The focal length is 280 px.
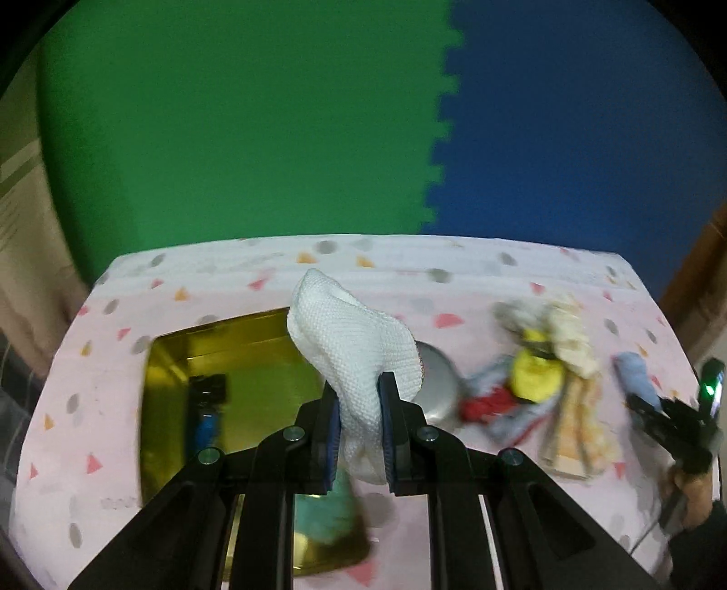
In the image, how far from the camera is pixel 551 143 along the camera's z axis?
0.314 m

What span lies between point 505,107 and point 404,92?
149 mm

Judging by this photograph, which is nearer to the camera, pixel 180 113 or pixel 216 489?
pixel 216 489

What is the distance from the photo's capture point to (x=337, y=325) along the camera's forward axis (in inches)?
4.70

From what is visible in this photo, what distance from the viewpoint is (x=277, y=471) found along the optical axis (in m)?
0.060

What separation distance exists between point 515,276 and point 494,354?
16.2 cm

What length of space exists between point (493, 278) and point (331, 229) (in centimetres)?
26.2

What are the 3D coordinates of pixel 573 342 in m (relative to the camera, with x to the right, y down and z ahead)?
(0.195, 0.031, 0.203)

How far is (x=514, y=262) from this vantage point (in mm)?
406

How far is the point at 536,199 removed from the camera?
39.7 centimetres

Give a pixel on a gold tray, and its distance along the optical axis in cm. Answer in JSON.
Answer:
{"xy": [255, 354], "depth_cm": 28.3}

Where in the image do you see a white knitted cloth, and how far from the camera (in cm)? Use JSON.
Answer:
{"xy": [350, 344], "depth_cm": 11.7}

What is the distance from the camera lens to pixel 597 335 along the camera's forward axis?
311 mm

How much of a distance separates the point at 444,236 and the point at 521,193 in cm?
16.2

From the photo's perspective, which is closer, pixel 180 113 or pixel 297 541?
pixel 297 541

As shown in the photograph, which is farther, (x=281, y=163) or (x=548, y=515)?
(x=281, y=163)

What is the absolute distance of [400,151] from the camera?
0.357 m

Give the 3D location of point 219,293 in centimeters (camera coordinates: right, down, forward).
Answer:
(-19.3, -2.0, 34.6)

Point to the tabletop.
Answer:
(105, 317)

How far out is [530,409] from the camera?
212mm
